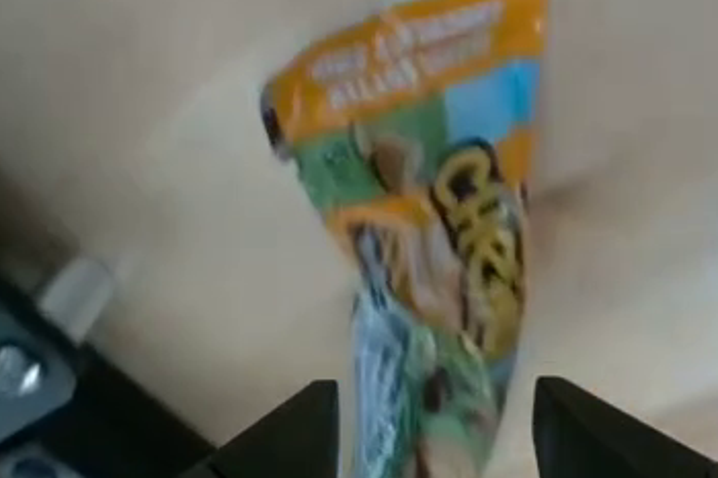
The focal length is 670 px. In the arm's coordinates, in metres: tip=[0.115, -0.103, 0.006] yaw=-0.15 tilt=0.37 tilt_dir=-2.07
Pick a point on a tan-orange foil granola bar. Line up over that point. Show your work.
Tan-orange foil granola bar: at (427, 269)
Where the gripper would land: (447, 344)
Gap right in the image ≈ -0.004 m
Gap up in the image ≈ 0.016 m
Image right, in the arm's axes = (cos(yaw), sin(yaw)) = (cos(-0.15), sin(-0.15)) = (0.989, -0.149)
Image up, in the arm's axes = (-sin(yaw), cos(yaw)) = (0.149, 0.989)
Move = gap right × image right + gap up × image up = -0.004 × (0.989, -0.149) + 0.016 × (0.149, 0.989) = (-0.002, 0.016) m
Goal = tip + move = (0.115, -0.103) + (-0.002, 0.016) = (0.113, -0.087) m
Distance to move = √((-0.002)² + 0.016²) = 0.016 m
Lined up already (within 0.02 m)? 0.016 < 0.02, so yes
